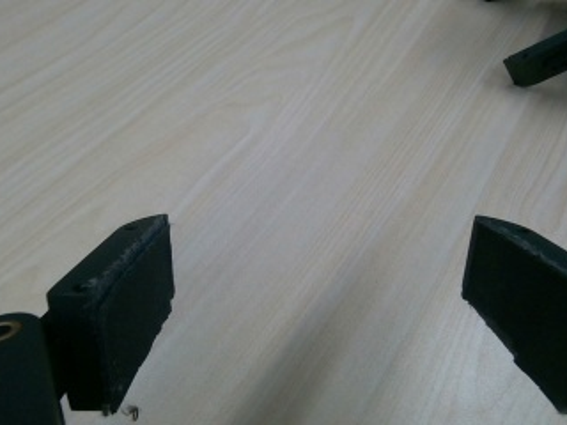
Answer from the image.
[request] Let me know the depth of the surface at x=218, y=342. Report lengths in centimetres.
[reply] That's 16.2 cm.
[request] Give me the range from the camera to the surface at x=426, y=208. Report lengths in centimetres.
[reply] Roughly 19.6 cm from the viewpoint.
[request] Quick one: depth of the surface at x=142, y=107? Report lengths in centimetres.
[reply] 22.7 cm from the camera.
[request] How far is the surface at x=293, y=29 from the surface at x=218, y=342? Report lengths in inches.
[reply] Close to 8.3 in.
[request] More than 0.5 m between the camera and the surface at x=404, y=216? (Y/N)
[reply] N
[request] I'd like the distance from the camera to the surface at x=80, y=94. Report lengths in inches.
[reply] The surface at x=80, y=94 sits about 9.1 in away.
